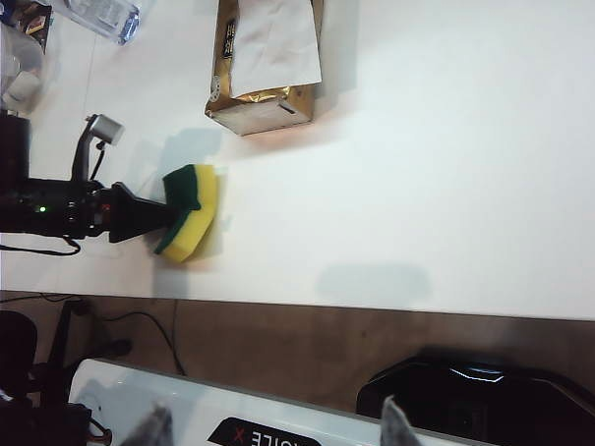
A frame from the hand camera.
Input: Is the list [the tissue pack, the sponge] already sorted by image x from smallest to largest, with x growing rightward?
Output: no
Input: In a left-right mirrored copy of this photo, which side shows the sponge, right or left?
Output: right
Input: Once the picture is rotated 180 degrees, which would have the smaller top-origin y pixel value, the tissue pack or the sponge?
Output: the sponge
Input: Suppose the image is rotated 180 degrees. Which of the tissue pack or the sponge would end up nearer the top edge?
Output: the sponge
